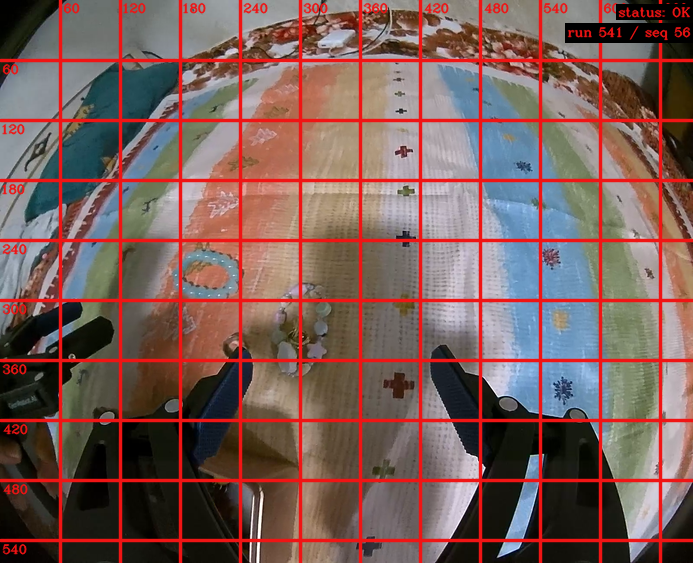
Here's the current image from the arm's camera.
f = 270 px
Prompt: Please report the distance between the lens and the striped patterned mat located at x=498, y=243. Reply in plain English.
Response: Close to 7.8 inches.

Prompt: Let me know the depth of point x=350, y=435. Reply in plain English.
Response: Roughly 6.0 inches from the viewpoint.

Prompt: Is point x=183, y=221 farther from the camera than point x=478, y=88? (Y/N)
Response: N

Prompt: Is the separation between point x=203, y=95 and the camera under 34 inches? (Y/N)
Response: Y

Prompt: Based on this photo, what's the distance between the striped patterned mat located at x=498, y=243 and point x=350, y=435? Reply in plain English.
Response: It's about 7.4 inches.

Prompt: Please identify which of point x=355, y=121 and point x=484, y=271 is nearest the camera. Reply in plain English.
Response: Pretty sure it's point x=484, y=271.

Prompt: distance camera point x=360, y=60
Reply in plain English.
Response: About 16.2 inches from the camera.

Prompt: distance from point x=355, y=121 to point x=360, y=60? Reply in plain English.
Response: Approximately 10.9 inches.

